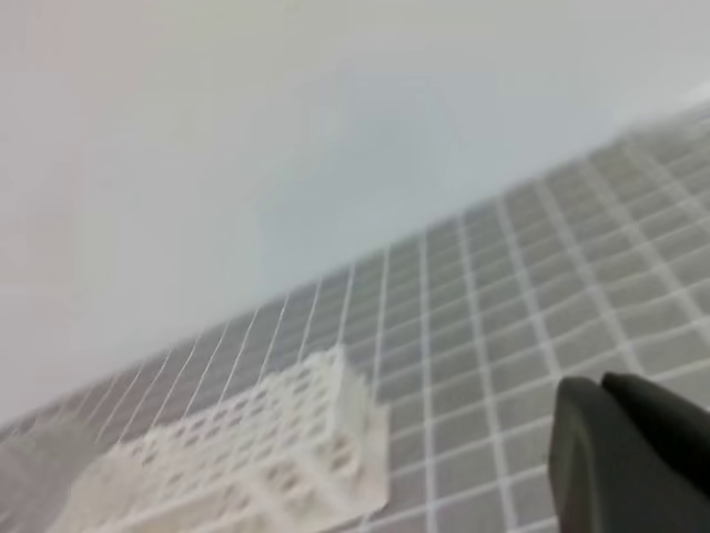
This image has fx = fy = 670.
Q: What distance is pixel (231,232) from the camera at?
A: roughly 32.6 inches
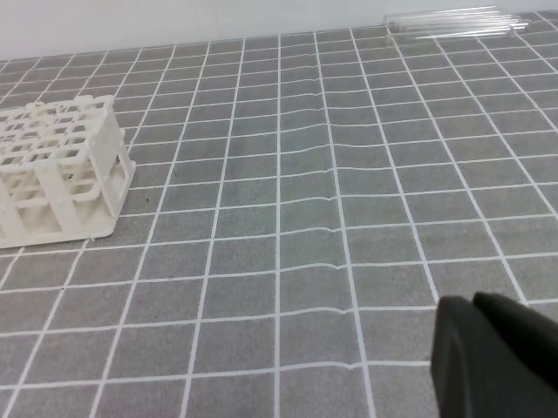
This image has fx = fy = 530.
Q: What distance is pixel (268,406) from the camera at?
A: roughly 10.4 inches
